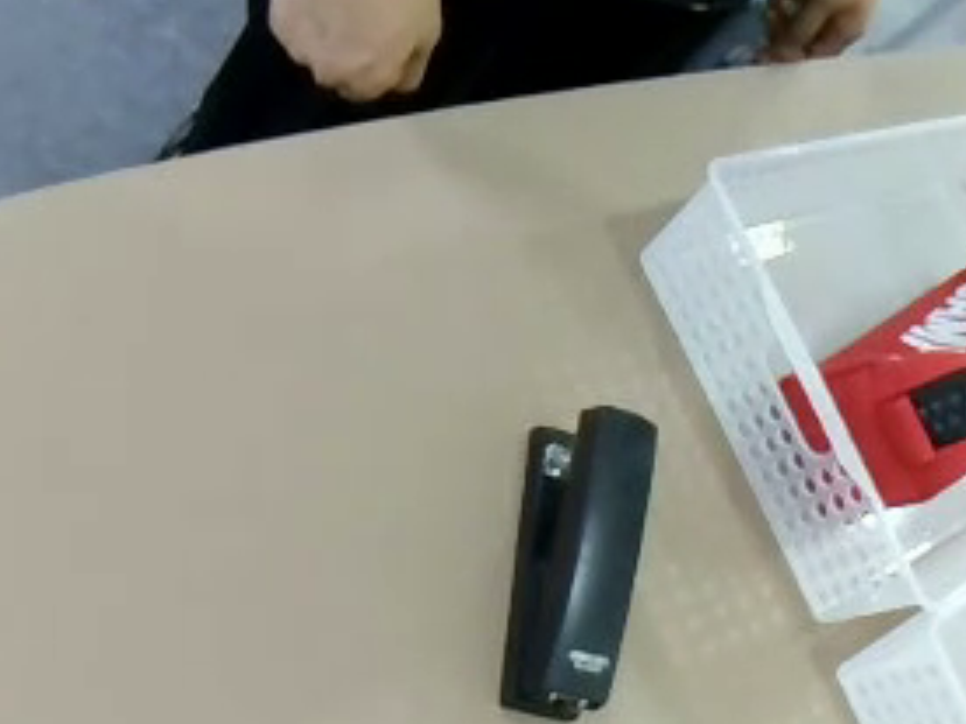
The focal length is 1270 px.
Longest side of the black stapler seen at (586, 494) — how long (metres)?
Tip to tip, the black stapler seen at (586, 494) measures about 0.118 meters.
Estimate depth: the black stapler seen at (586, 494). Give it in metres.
Measured from the camera, the black stapler seen at (586, 494) is 0.469 meters away.
